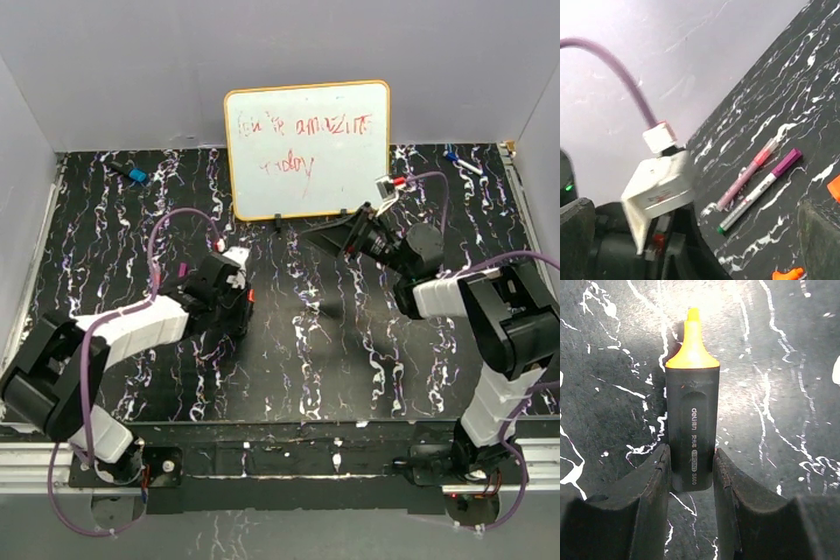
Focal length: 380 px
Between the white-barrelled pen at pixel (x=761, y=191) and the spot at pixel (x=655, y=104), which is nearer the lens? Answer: The white-barrelled pen at pixel (x=761, y=191)
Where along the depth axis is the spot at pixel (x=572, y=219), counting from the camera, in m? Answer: 0.121 m
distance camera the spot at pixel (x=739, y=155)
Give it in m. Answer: 0.564 m
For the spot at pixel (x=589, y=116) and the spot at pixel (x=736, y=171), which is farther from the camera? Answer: The spot at pixel (x=589, y=116)
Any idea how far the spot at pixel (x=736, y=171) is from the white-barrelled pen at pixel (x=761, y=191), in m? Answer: 0.090 m
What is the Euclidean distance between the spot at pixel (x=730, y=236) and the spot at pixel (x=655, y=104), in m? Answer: 0.390 m
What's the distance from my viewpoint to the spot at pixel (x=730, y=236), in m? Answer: 0.457 m
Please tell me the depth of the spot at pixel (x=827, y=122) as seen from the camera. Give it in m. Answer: 0.451 m
